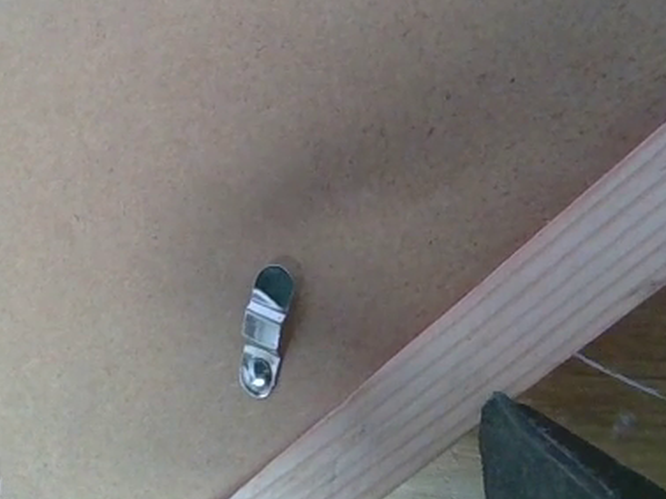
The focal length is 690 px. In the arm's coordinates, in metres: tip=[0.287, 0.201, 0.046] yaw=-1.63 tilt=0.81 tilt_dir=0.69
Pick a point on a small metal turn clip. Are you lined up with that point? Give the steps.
Small metal turn clip: at (273, 288)
Going straight down, the gripper lands at: (340, 413)
Offset right in the picture ≈ -0.013 m
Offset up in the picture ≈ 0.022 m
Picture right, in the arm's axes = (cos(yaw), sin(yaw)) = (cos(-1.63), sin(-1.63)) = (-0.059, -0.998)
Picture up, in the arm's axes = (-sin(yaw), cos(yaw)) = (0.998, -0.059)
Move = offset right · picture right + offset up · picture up = -0.013 · (-0.059, -0.998) + 0.022 · (0.998, -0.059) = (0.023, 0.012) m
Target = tip + move = (0.287, 0.201) + (0.023, 0.012) = (0.310, 0.213) m
Length of the move = √(0.023² + 0.012²) = 0.026 m
Lined up (within 0.02 m)? 0.026 ≥ 0.02, so no
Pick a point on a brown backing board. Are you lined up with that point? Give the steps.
Brown backing board: at (30, 62)
Going straight down, the gripper lands at: (340, 413)
Offset right in the picture ≈ -0.082 m
Offset up in the picture ≈ 0.078 m
Picture right, in the arm's axes = (cos(yaw), sin(yaw)) = (cos(-1.63), sin(-1.63)) = (-0.059, -0.998)
Picture up, in the arm's axes = (-sin(yaw), cos(yaw)) = (0.998, -0.059)
Move = offset right · picture right + offset up · picture up = -0.082 · (-0.059, -0.998) + 0.078 · (0.998, -0.059) = (0.083, 0.077) m
Target = tip + move = (0.287, 0.201) + (0.083, 0.077) = (0.370, 0.278) m
Length of the move = √(0.083² + 0.077²) = 0.113 m
Lined up (within 0.02 m)? 0.113 ≥ 0.02, so no
